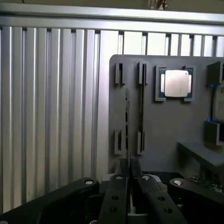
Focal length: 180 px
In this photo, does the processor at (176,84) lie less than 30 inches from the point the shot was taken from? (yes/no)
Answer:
Yes.
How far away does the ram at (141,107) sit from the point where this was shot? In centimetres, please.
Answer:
29.7 centimetres.
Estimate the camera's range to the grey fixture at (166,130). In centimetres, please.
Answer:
Looks like 31.0 centimetres.
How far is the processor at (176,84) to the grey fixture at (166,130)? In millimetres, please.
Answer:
Approximately 78 millimetres.
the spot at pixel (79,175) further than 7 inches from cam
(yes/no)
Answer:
Yes.
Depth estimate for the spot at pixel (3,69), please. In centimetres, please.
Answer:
Roughly 30.7 centimetres from the viewpoint.
